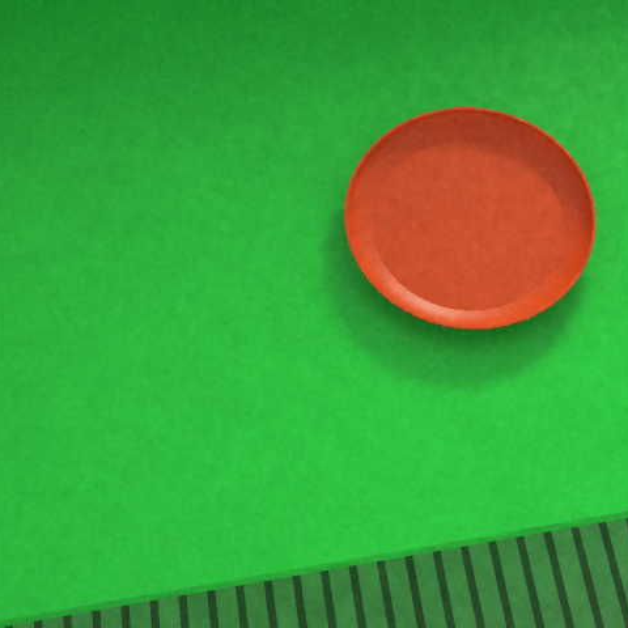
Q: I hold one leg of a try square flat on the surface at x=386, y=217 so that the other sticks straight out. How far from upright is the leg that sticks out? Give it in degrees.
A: 0
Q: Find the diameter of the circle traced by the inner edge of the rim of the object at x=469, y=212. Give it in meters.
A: 0.234
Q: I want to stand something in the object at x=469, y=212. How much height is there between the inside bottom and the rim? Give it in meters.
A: 0.021
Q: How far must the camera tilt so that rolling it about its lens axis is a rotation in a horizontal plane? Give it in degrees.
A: 23
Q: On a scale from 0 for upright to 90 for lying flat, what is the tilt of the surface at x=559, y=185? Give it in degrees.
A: 65
